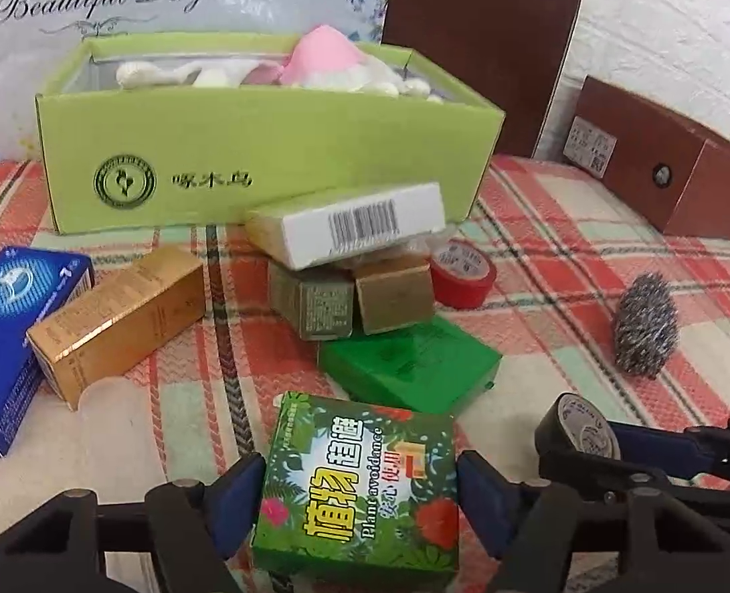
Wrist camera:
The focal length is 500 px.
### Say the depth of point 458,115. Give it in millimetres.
approx. 289 mm

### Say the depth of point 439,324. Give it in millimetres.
approx. 232 mm

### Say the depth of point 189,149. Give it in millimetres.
approx. 254 mm

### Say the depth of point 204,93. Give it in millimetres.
approx. 234 mm

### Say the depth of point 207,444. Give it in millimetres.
approx. 176 mm

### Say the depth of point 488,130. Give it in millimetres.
approx. 304 mm

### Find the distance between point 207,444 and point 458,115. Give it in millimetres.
approx. 233 mm

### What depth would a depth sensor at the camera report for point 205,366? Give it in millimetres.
approx. 206 mm

